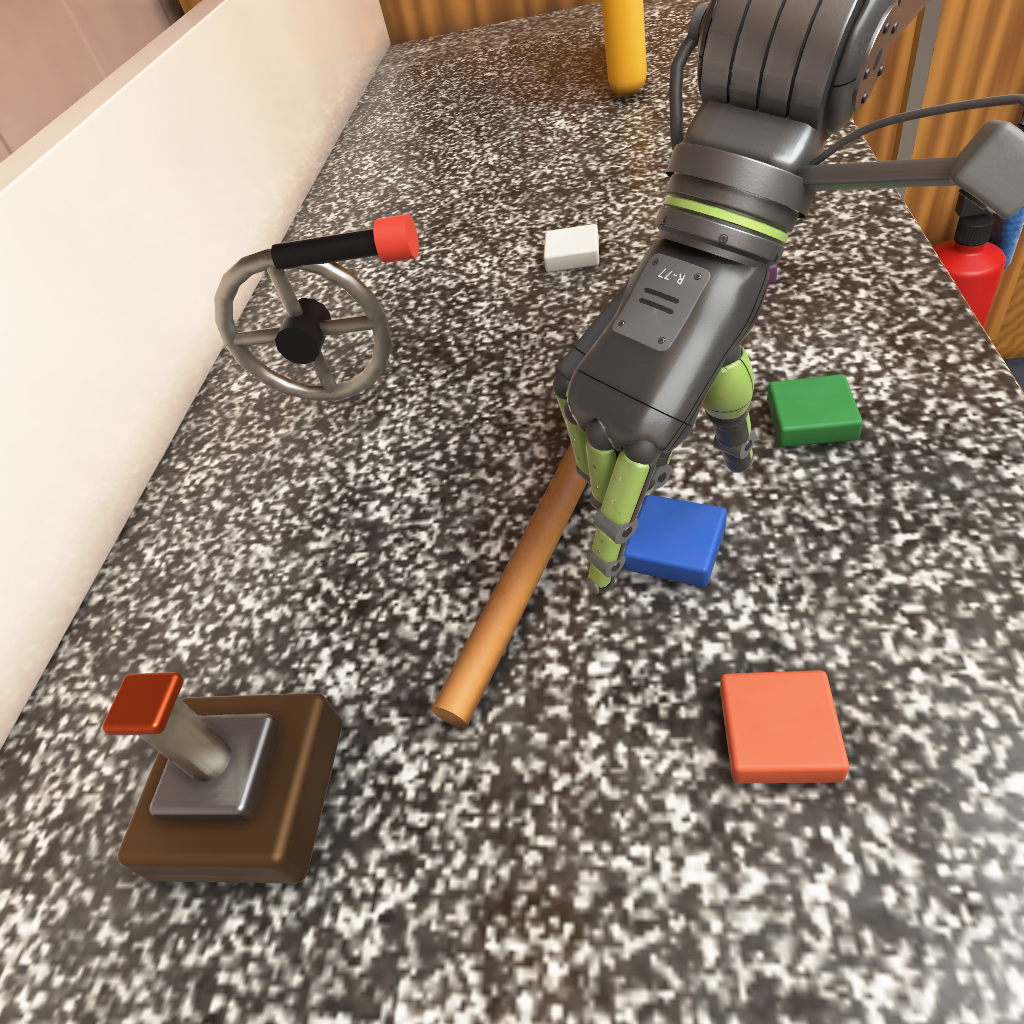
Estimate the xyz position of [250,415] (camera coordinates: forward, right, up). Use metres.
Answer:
(0.645, -0.230, 0.085)

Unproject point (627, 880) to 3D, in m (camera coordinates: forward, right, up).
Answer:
(0.337, 0.053, -0.170)

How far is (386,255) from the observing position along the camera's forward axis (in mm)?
448

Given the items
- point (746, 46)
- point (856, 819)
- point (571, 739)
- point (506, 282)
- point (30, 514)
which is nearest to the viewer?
point (746, 46)

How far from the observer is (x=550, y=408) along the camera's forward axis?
1.880ft

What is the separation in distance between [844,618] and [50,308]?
22.10 inches

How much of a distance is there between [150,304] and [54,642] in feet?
0.97

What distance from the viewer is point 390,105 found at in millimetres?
1131

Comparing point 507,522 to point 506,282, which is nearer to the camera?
point 507,522

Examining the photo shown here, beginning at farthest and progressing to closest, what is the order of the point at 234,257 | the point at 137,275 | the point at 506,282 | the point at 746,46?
the point at 234,257, the point at 506,282, the point at 137,275, the point at 746,46

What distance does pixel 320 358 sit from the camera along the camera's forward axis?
20.50 inches

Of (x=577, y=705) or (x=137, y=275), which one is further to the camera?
(x=137, y=275)

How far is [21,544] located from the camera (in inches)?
18.90

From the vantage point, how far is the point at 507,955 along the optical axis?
12.85 inches

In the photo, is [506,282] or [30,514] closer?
[30,514]

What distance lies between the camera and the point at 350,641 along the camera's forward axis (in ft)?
1.51

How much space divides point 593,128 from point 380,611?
2.407 ft

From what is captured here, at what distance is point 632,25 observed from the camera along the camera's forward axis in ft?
2.93

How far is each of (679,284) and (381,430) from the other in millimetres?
327

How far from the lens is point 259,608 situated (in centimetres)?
49.2

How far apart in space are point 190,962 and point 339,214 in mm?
797

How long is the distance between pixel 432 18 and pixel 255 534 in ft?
4.02

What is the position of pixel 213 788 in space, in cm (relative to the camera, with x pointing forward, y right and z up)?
(35.5, -14.5, -13.4)
